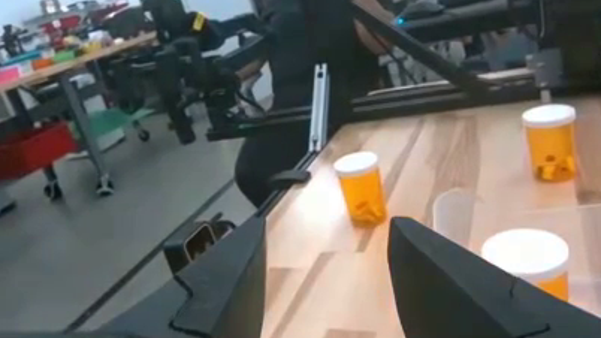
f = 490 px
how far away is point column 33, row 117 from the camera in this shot Approximately 336.1 centimeters.
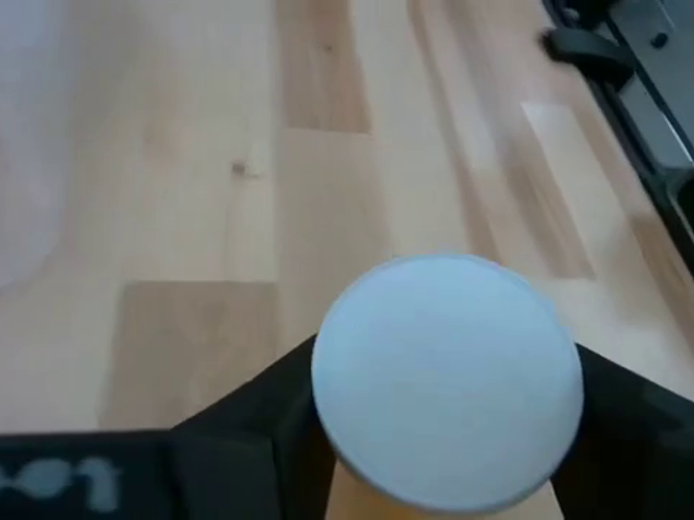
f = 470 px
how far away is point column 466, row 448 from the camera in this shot Approximately 7.1 centimeters.
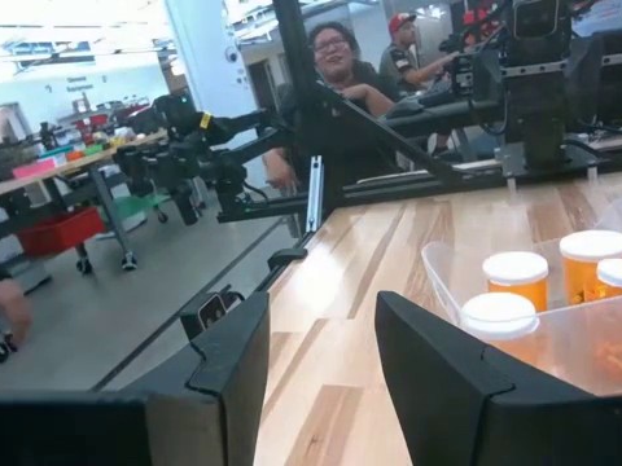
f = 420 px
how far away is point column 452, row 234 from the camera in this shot Approximately 59.2 centimeters.
